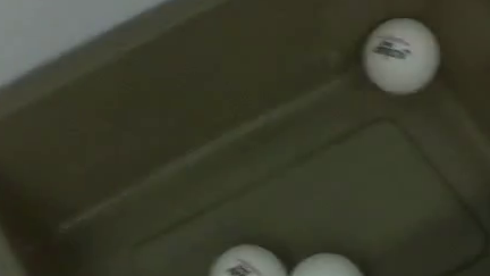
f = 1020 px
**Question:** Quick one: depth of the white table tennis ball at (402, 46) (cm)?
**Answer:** 56.5 centimeters

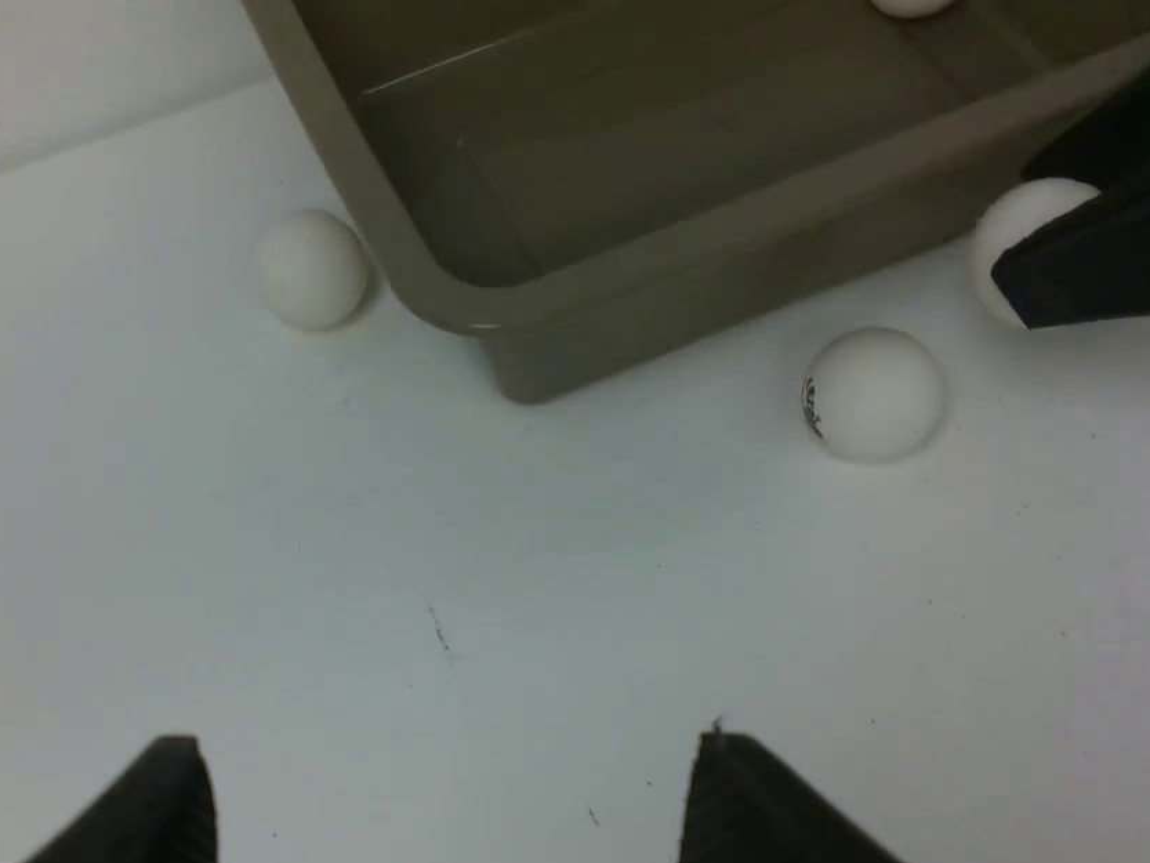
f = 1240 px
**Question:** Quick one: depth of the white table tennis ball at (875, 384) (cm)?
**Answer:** 37.2 centimeters

